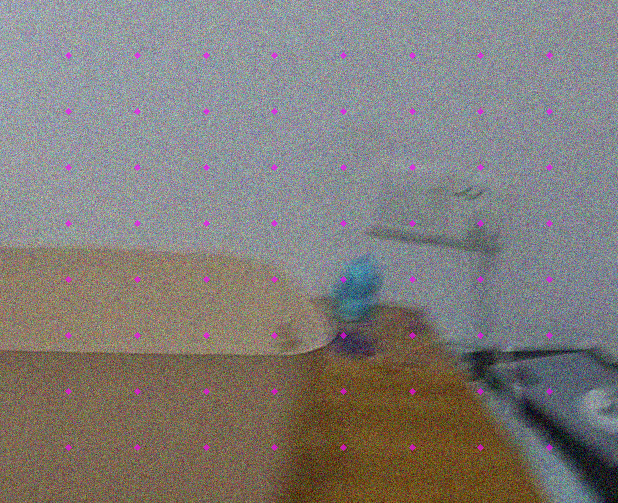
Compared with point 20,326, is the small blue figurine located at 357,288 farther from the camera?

Yes

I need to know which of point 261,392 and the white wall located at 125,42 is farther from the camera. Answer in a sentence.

Of the pair point 261,392 and the white wall located at 125,42, the one farther out is the white wall located at 125,42.

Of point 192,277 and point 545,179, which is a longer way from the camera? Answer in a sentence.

Comparing point 545,179 and point 192,277, the more distant object is point 545,179.

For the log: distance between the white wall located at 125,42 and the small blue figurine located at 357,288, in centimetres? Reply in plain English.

Straight-line distance, the white wall located at 125,42 to the small blue figurine located at 357,288: 37.3 cm.

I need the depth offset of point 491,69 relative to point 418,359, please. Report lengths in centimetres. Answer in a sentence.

Subtracting the depth of point 418,359 from that of point 491,69 gives 11.7 cm.

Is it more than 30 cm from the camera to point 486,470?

Yes

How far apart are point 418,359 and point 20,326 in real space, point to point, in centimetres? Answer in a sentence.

From point 418,359 to point 20,326 it is 38.8 cm.

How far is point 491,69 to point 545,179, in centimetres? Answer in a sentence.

Going straight from point 491,69 to point 545,179 covers 15.0 cm.

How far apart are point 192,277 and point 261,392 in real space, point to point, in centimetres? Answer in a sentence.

As the crow flies, point 192,277 to point 261,392 is 19.2 cm.

